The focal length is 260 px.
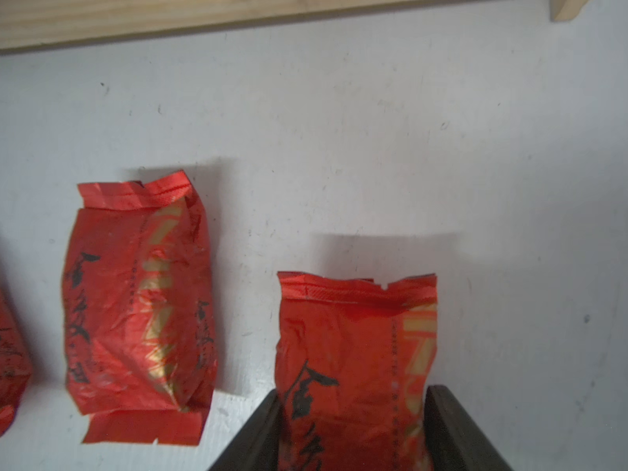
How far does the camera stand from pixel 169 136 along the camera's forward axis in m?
0.136

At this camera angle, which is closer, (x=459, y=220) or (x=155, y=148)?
(x=459, y=220)

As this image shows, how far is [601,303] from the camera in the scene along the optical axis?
8.9 centimetres

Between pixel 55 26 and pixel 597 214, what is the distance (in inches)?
9.58

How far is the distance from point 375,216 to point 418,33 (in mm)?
78

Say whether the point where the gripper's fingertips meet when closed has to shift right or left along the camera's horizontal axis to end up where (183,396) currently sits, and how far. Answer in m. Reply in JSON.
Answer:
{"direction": "left", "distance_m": 0.057}

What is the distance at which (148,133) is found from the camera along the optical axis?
0.454 ft

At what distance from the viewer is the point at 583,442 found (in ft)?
0.284

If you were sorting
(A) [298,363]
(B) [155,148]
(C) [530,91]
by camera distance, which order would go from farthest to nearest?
(B) [155,148], (C) [530,91], (A) [298,363]

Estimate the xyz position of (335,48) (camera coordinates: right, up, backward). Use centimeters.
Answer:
(1.0, 7.9, -12.2)

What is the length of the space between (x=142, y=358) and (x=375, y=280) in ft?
0.292

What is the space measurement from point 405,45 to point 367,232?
0.259 feet

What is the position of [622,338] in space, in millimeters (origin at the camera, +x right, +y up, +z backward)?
(115, -36, -87)

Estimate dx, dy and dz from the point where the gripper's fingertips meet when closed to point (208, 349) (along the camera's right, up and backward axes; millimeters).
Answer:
(-52, 10, -18)

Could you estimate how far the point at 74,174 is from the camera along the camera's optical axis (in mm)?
145

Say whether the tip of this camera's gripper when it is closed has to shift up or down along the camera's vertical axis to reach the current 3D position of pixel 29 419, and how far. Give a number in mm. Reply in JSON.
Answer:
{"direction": "down", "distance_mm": 30}

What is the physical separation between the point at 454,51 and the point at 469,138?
0.120 feet

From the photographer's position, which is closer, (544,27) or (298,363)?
(298,363)

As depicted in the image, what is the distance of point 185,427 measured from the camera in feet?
0.327

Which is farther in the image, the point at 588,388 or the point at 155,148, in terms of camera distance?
the point at 155,148

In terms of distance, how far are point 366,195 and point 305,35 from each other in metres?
0.077

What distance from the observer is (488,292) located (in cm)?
9.8

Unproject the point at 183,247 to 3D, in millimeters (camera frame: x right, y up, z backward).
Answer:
(-50, -4, -106)

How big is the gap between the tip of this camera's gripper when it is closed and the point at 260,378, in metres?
0.039

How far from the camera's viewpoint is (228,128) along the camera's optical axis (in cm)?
12.9

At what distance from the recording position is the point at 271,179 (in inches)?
4.82

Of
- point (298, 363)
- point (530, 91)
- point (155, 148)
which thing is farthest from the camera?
point (155, 148)
